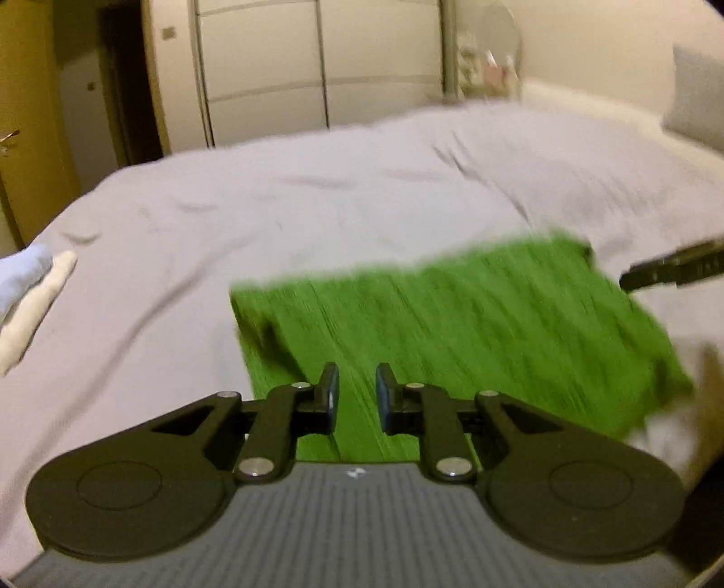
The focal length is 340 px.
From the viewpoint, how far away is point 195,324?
30.9 cm

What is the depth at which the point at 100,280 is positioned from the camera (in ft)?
1.26

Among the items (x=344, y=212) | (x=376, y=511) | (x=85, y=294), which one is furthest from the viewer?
(x=344, y=212)

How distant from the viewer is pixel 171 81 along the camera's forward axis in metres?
1.51

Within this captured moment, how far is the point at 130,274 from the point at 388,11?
2189 mm

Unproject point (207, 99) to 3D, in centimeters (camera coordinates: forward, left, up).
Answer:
(168.7, 94.4, 118.3)

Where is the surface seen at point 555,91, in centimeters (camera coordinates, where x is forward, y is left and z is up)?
(119.6, -92.8, 95.1)

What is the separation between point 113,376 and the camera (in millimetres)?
245

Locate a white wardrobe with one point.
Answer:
[317,68]

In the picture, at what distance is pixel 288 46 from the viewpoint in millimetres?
1626

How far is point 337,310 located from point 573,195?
21.33 inches

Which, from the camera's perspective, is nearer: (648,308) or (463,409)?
(463,409)

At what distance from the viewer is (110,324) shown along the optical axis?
307 mm

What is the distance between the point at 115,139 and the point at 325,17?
2.23 meters

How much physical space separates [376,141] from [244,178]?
44.1 cm

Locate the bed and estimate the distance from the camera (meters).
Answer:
(280,203), 0.574 meters

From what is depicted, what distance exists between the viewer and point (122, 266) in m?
0.41

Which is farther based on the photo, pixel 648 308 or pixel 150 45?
pixel 150 45

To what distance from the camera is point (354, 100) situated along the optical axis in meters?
1.94
